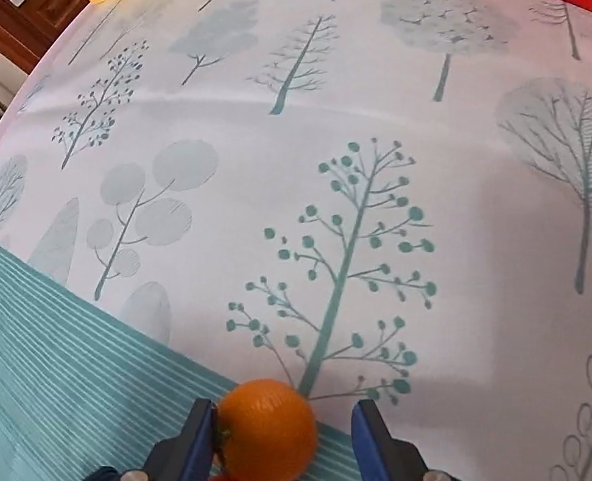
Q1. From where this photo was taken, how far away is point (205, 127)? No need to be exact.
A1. 21cm.

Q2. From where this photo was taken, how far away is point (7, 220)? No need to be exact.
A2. 25cm.

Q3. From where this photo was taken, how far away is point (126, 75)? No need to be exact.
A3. 26cm.

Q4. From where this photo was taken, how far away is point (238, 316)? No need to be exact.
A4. 16cm.

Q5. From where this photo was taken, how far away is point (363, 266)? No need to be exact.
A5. 15cm.

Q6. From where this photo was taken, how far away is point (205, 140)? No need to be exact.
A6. 20cm.

